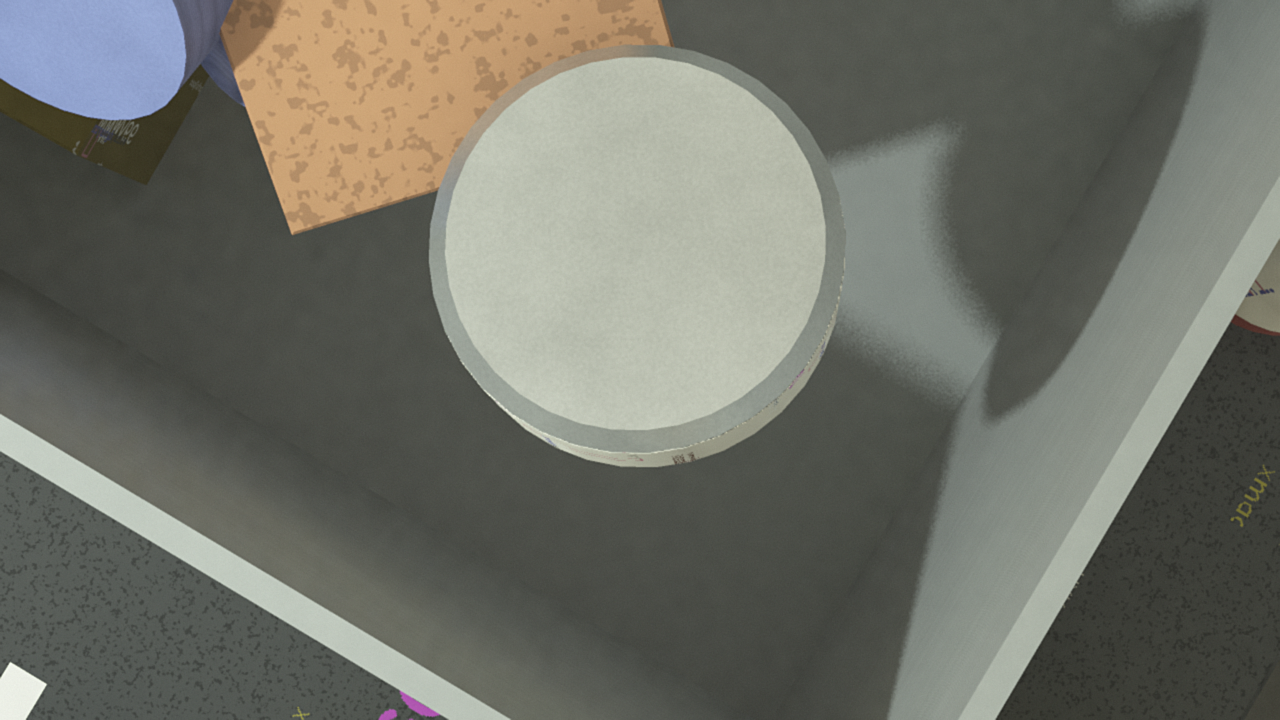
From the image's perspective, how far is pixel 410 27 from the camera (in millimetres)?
442

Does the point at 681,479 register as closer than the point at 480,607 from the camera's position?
No

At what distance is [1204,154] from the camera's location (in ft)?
1.497

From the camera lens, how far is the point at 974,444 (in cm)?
52.8

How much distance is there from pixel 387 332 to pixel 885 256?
14.7cm

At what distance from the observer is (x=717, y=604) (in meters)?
0.592

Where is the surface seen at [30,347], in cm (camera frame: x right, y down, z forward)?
(-14.3, -0.3, 47.8)

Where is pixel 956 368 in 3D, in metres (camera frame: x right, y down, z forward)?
(0.092, 0.002, 0.594)

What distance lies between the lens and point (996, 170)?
595 mm

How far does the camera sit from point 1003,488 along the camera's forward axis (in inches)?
18.05

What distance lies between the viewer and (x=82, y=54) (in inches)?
17.33

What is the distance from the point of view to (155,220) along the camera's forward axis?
0.594 meters

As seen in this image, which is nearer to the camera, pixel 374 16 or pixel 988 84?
pixel 374 16

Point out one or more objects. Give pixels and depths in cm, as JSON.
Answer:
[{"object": "can", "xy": [639, 254], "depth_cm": 40.9}]

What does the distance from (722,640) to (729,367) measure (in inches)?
8.05

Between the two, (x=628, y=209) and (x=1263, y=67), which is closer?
(x=628, y=209)

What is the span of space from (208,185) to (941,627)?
0.887 ft

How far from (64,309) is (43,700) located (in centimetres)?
11.5
